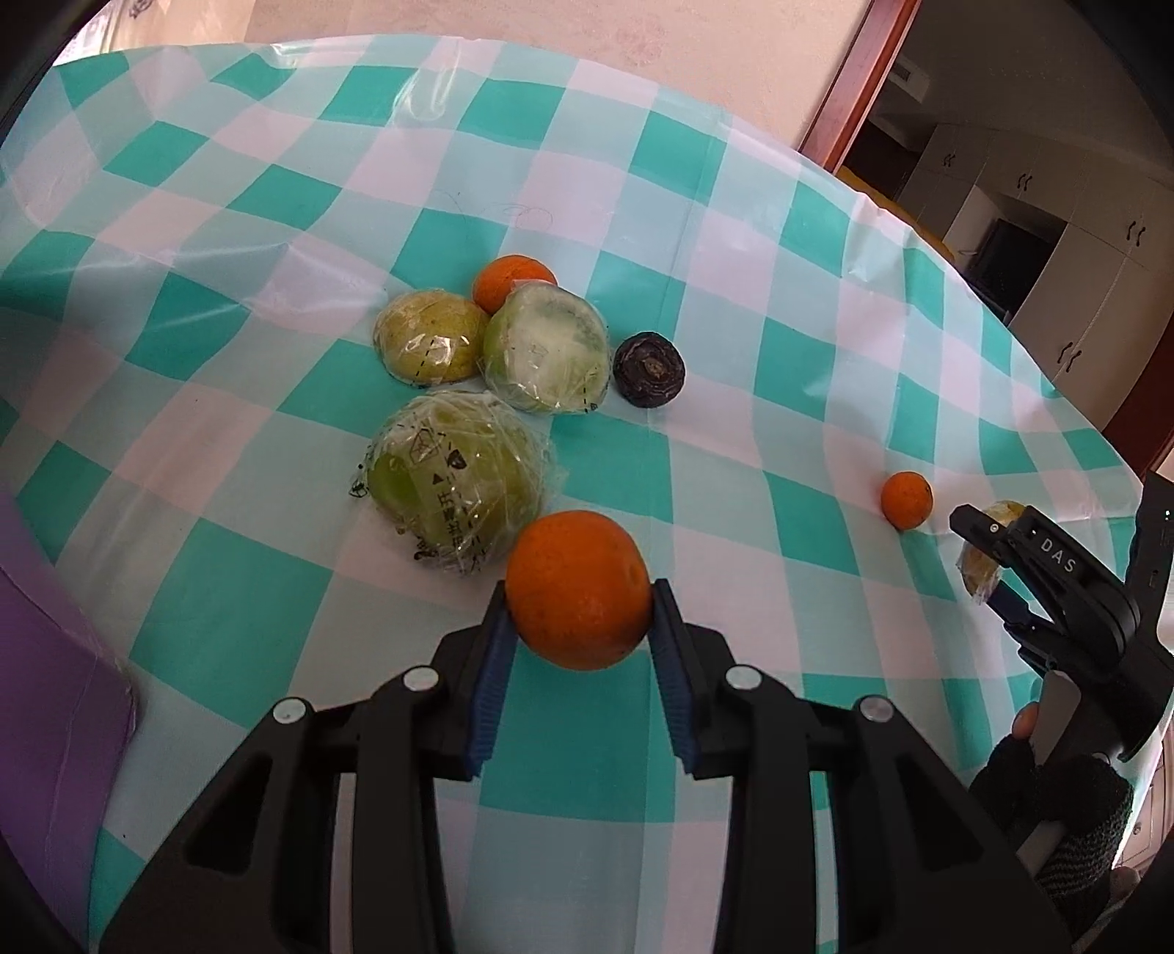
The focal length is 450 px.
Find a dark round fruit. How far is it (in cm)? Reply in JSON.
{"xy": [646, 369], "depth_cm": 22.0}
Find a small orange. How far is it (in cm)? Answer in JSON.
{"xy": [907, 498], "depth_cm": 23.2}
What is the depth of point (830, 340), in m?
0.264
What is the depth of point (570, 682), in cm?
12.5
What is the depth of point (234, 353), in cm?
16.1
